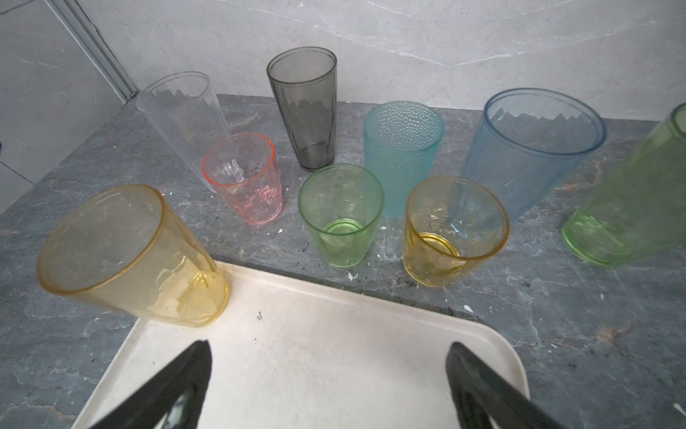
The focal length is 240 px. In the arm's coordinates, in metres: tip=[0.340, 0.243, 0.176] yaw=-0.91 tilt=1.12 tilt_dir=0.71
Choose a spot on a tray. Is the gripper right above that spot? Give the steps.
Tray: pixel (334, 353)
Going straight down, the gripper lands at: (347, 386)
Gap right in the image: about -0.012 m
Gap up in the image: about 0.026 m
Image right, in the arm's axes = (cos(yaw), sin(yaw)) = (cos(-0.91), sin(-0.91)) = (0.614, -0.790)
Image up, in the arm's axes = (-sin(yaw), cos(yaw)) = (0.790, 0.614)
Move = gap right * image right + gap up * image up = -0.012 * (0.614, -0.790) + 0.026 * (0.790, 0.614) = (0.013, 0.025) m
Target = tip + move = (0.340, 0.243) + (0.013, 0.025) = (0.353, 0.268) m
Distance to move = sqrt(0.013^2 + 0.025^2) = 0.028 m
Lined up (within 0.02 m)? 0.028 >= 0.02, so no
